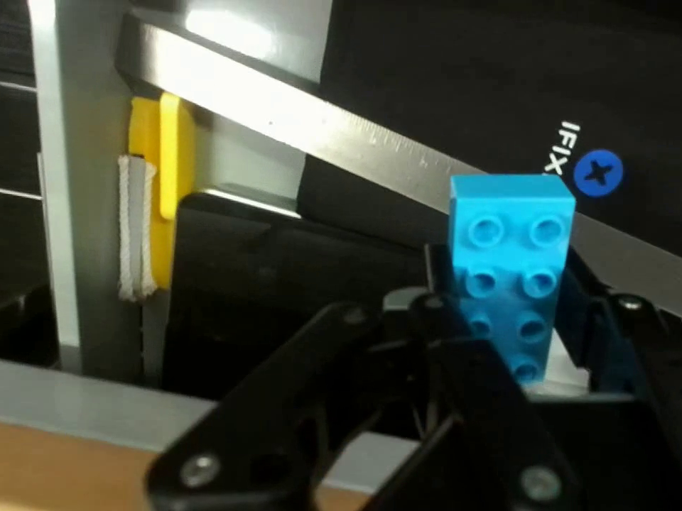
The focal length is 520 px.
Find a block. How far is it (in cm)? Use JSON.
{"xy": [512, 210], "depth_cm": 14.8}
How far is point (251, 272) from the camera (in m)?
0.275
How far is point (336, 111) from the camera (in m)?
0.243
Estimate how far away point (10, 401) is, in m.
0.219
